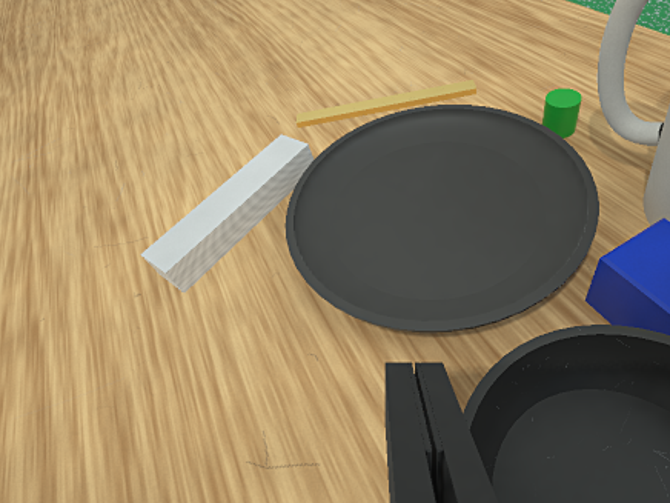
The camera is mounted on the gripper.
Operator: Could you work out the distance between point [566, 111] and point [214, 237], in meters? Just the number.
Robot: 0.19
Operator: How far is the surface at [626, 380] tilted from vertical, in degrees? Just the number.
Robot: 35
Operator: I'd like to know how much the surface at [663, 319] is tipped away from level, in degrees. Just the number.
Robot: 89
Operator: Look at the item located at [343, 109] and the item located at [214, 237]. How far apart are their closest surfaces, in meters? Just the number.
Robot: 0.03
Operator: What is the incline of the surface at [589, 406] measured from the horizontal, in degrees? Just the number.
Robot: 0
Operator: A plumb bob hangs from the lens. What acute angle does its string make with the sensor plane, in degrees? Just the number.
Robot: 49
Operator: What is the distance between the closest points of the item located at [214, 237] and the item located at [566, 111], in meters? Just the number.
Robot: 0.13
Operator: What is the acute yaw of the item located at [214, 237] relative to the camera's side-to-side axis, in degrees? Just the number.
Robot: 50
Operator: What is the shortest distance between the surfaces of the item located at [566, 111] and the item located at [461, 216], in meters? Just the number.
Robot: 0.01
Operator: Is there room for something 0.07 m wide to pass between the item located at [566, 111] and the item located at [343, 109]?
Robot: Nope
